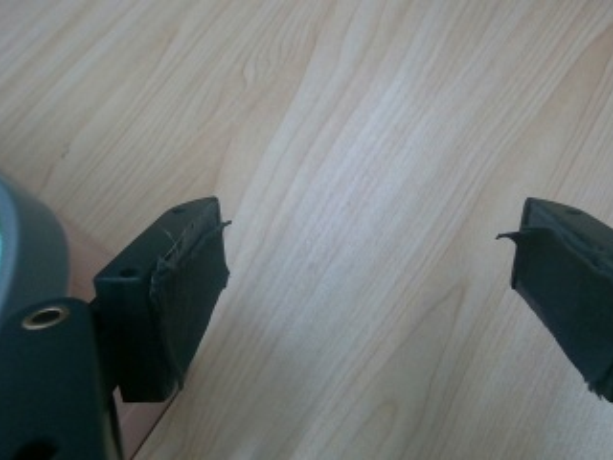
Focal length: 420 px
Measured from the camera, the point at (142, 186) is 22 cm away.
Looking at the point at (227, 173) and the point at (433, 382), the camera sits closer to the point at (433, 382).
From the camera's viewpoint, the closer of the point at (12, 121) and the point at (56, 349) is the point at (56, 349).
